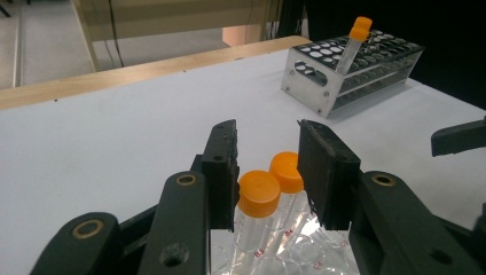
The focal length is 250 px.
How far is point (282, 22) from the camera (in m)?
1.526
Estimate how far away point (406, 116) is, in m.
0.399
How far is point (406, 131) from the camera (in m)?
0.368
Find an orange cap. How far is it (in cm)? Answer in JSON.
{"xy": [258, 183], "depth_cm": 11.8}
